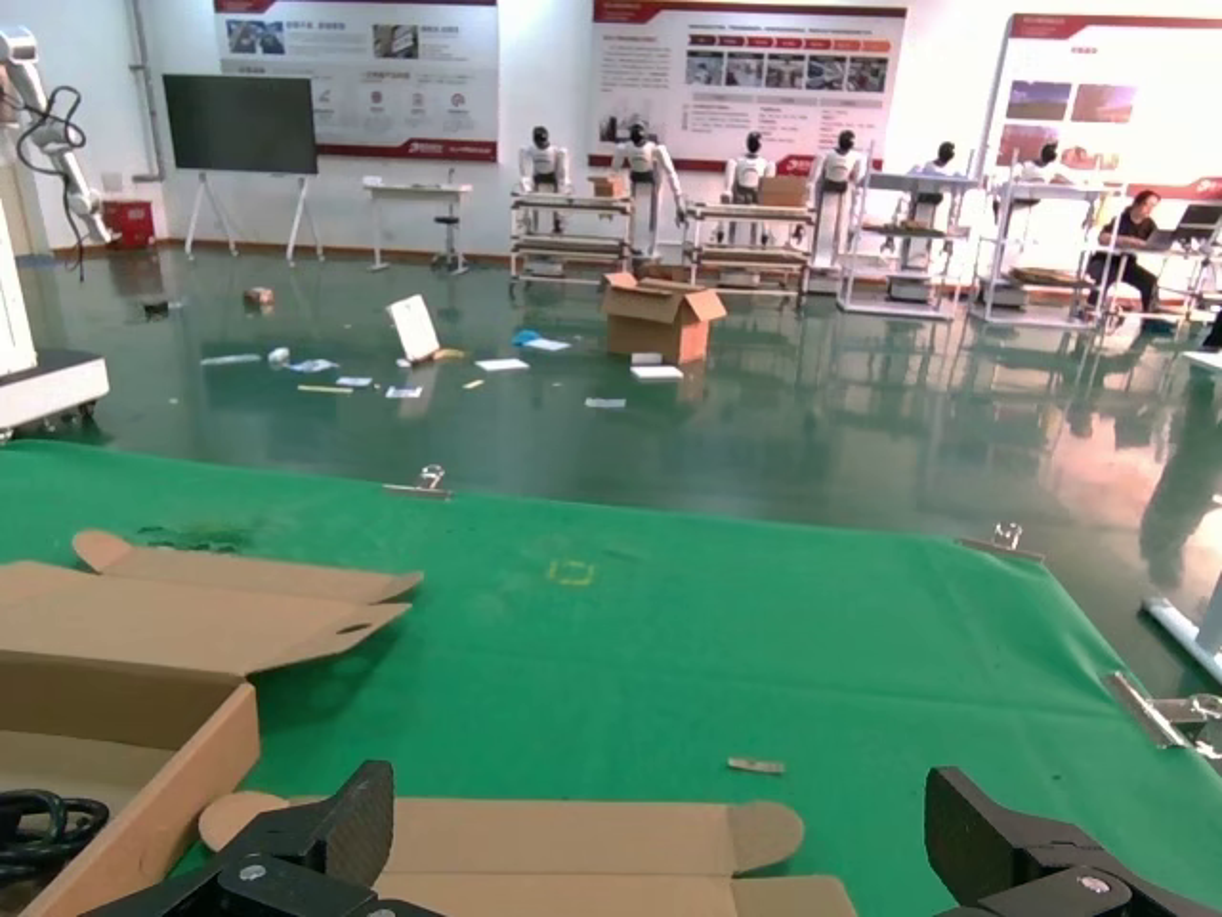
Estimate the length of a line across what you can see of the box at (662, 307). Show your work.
True span ≈ 40.3 cm
Endpoints: (655, 352), (667, 281)
Span in the image = √((667 - 655)² + (352 - 281)²) = 72 px
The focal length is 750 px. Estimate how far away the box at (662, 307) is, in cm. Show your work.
Depth = focal length × true span / span in the image = 750 × 40.3 / 72 = 419.8 cm
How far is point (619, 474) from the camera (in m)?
2.979
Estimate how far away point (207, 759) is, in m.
0.384
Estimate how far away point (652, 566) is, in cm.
67.7
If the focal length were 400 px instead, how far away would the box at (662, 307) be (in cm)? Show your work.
Depth = focal length × true span / span in the image = 400 × 40.3 / 72 = 223.9 cm
